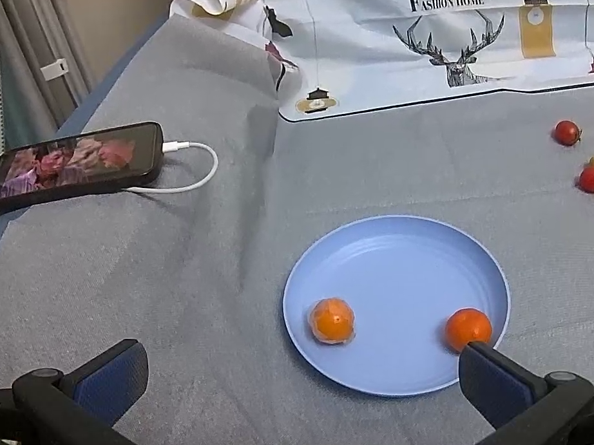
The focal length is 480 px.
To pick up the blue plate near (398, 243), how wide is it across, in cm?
around 19.4 cm

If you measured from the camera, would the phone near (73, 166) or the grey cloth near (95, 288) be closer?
the grey cloth

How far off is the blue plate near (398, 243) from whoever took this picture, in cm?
around 46.0 cm

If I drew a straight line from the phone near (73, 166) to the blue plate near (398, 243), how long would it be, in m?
around 0.304 m

